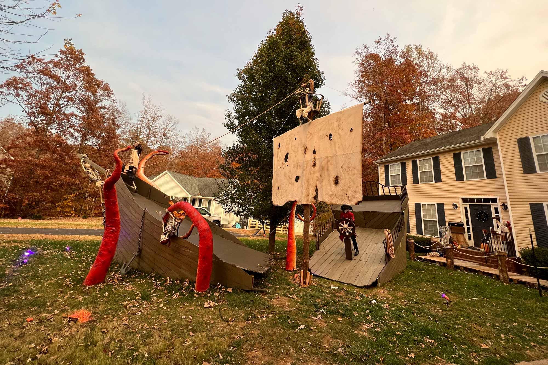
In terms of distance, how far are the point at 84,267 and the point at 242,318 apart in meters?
5.72

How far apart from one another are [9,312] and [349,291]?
7.47 m

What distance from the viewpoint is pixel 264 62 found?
10234 mm

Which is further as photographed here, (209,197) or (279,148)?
(209,197)

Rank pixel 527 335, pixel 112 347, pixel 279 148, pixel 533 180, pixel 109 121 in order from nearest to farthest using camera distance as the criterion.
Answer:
pixel 112 347
pixel 527 335
pixel 279 148
pixel 533 180
pixel 109 121

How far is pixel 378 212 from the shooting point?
9.95 m

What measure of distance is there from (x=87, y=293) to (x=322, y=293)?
18.9ft

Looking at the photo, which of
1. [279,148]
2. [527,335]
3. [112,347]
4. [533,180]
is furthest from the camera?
[533,180]

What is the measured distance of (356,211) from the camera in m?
10.6

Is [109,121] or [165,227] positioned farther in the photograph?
[109,121]

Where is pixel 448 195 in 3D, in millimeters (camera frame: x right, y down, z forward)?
(11487, 866, 13609)

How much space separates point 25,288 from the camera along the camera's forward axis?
15.8 ft

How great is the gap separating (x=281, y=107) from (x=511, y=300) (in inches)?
409

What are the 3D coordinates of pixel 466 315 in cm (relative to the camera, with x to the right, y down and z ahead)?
(461, 318, 495)

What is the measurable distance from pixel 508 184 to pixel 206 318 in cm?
1533

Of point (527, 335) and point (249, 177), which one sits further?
point (249, 177)

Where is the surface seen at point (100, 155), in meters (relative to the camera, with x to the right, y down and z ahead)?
(-19.72, -3.09, 23.52)

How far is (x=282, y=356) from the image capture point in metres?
3.20

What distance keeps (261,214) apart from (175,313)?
5.64 metres

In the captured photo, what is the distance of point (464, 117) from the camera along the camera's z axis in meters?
25.1

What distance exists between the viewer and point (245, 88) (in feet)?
34.6

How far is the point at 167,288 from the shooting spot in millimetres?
5238

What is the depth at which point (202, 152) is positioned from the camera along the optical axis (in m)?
38.9
